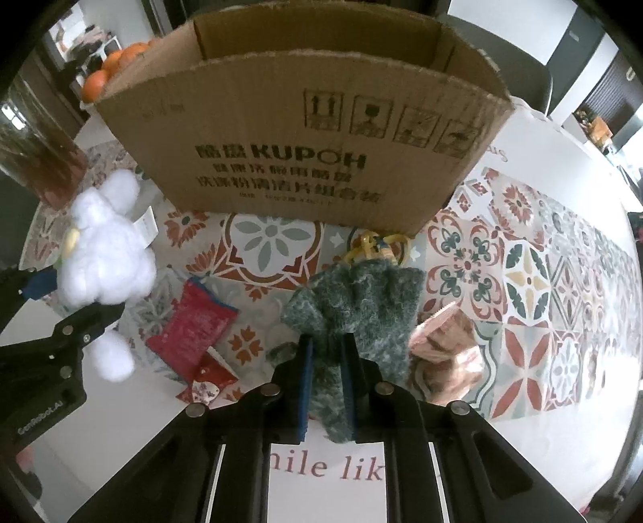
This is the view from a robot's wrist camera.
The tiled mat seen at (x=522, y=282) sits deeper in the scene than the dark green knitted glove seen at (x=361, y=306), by 8.5 cm.
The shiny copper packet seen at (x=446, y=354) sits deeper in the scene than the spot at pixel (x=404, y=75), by 8.5 cm.
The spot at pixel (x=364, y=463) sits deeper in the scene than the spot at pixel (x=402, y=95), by 8.7 cm.
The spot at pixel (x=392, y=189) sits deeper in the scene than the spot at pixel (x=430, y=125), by 5.6 cm.
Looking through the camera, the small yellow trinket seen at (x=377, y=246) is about 18.1 cm away.
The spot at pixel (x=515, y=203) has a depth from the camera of 22.9 cm.
